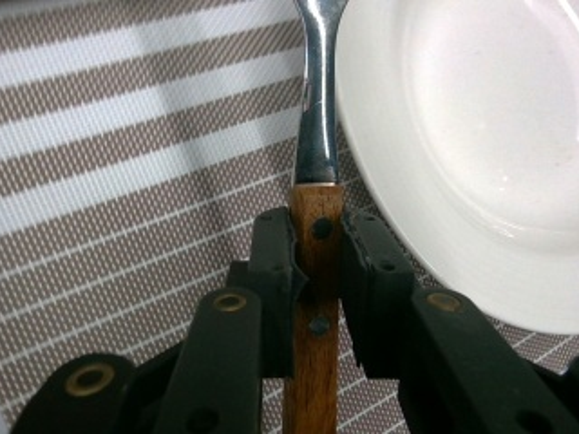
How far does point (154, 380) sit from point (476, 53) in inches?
7.29

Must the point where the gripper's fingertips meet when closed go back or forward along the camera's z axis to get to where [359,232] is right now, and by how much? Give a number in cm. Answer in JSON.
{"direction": "back", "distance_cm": 2.6}

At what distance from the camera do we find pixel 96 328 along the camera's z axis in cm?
12.9

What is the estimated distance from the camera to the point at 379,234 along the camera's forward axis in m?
0.086

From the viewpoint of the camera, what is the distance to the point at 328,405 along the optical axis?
0.095 meters

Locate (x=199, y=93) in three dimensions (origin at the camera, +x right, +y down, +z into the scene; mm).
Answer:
(-33, -46, 144)

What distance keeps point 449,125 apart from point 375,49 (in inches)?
2.19

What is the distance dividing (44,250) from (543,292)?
0.180m

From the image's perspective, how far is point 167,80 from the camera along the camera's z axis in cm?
14.1

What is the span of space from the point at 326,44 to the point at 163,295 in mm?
97

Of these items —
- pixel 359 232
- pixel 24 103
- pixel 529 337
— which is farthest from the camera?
pixel 529 337

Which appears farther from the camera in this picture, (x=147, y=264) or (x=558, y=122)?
(x=558, y=122)

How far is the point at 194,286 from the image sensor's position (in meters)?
0.140

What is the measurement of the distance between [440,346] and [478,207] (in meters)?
0.125

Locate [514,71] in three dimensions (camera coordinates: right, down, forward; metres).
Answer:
(0.105, -0.068, 0.184)

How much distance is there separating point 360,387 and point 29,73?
0.166m

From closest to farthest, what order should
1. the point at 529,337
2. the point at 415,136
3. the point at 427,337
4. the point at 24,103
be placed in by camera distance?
1. the point at 427,337
2. the point at 24,103
3. the point at 415,136
4. the point at 529,337

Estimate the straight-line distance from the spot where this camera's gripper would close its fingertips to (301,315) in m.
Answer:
0.027

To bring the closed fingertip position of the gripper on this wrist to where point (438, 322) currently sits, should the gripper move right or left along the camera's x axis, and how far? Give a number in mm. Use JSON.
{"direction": "right", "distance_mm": 17}

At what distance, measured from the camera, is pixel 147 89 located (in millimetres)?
139

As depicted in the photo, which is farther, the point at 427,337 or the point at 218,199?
the point at 218,199

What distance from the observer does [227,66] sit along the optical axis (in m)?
0.148

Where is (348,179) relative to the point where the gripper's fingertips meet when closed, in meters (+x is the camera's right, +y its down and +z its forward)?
(0.018, -0.022, 0.050)

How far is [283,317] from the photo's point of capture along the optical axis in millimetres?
73

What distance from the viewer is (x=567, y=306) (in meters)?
0.153

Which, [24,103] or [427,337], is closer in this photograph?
[427,337]

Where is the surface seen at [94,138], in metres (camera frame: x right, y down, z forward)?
(-0.066, -0.027, 0.132)
